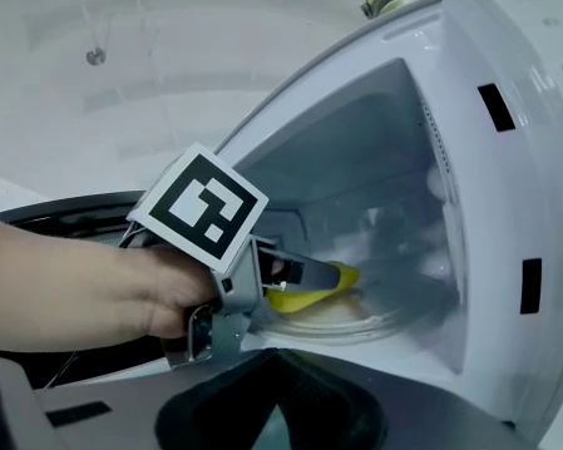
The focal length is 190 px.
| nearest pick (the surface at (282, 75), the surface at (201, 276)) | The surface at (201, 276) |
| nearest pick (the surface at (187, 103), the surface at (134, 148)) | The surface at (187, 103) |
| nearest pick (the surface at (171, 141), the surface at (212, 295)) | The surface at (212, 295) |
| true distance the surface at (282, 75) to the surface at (212, 295) | 3.59 metres |
